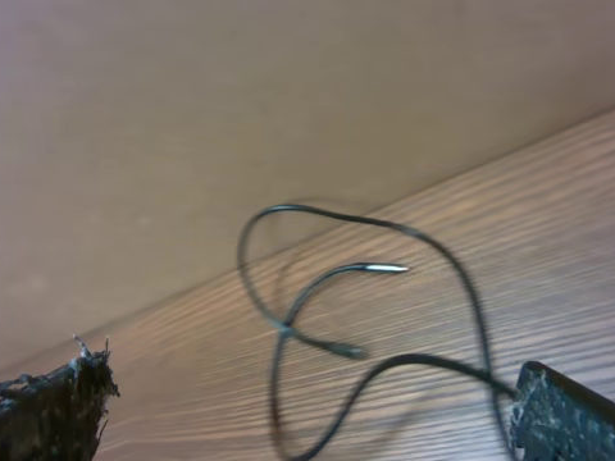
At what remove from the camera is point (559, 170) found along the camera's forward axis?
0.283 meters

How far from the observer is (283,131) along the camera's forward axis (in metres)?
0.296

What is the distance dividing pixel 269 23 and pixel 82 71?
122mm

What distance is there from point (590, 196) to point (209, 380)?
1.110 feet

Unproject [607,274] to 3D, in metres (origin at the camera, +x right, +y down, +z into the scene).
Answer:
(0.174, 0.026, 0.235)

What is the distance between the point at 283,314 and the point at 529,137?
24.3 centimetres

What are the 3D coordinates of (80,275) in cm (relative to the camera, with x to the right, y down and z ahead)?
(-24.5, 4.9, 45.2)

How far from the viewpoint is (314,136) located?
0.299m

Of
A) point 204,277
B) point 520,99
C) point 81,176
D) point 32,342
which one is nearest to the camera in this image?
point 520,99

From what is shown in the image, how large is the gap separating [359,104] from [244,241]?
183mm

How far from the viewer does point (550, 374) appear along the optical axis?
83mm

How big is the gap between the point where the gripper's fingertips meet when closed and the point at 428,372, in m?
0.199

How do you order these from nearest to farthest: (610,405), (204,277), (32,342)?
1. (610,405)
2. (204,277)
3. (32,342)

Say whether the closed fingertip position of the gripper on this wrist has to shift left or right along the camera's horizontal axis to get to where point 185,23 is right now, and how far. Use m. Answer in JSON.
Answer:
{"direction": "left", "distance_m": 0.071}

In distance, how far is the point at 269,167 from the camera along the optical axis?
0.324 m

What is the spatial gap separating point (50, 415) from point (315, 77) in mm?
233

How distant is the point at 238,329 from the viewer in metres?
0.395

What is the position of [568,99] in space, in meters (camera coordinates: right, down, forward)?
(0.175, -0.088, 0.273)

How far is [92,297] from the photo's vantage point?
490 millimetres

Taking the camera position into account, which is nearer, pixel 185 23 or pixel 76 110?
pixel 185 23

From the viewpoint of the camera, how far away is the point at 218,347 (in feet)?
1.310

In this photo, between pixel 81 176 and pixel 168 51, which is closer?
pixel 168 51

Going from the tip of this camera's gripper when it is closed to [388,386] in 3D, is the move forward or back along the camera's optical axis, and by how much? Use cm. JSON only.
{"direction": "forward", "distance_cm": 18.6}

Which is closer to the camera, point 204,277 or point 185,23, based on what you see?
point 185,23

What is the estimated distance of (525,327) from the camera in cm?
24.7

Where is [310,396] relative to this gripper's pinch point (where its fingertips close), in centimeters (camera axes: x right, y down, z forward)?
(0.1, 9.0, 21.8)

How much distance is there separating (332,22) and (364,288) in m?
0.195
